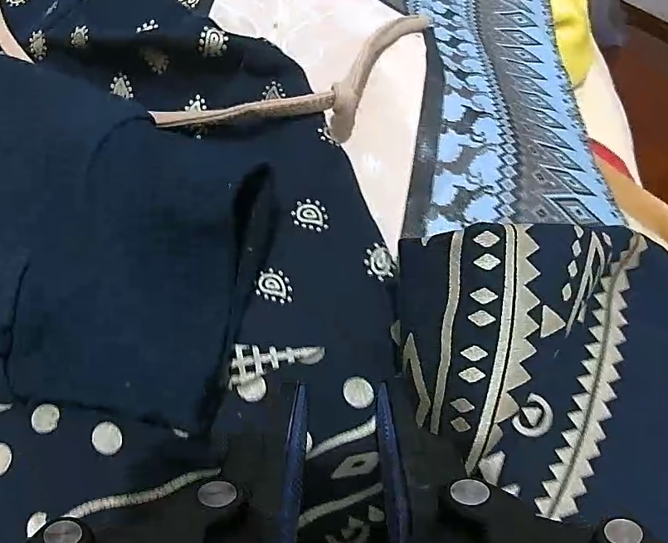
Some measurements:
1. Now find how far the surface at (545, 533) is from the surface at (275, 452).
A. 3 centimeters
B. 9 centimeters
C. 2 centimeters
D. 5 centimeters
D. 5 centimeters
2. i need the depth for the surface at (478, 7)
A. 11 centimeters
B. 52 centimeters
C. 5 centimeters
D. 24 centimeters
D. 24 centimeters
3. camera to the surface at (348, 479) distance pls
A. 6 centimeters
B. 12 centimeters
B. 12 centimeters
4. Along the viewing direction, how far away is the surface at (579, 395)?
A. 7 centimeters
B. 26 centimeters
C. 51 centimeters
D. 13 centimeters
D. 13 centimeters
5. Is the surface at (573, 357) more distant from the camera than 30 centimeters?
A. Yes
B. No
B. No
6. I want to know how far the surface at (275, 452) is from the camera.
A. 25 centimeters
B. 15 centimeters
C. 9 centimeters
D. 41 centimeters
C. 9 centimeters
7. distance camera the surface at (391, 27)
A. 18 centimeters
B. 9 centimeters
A. 18 centimeters
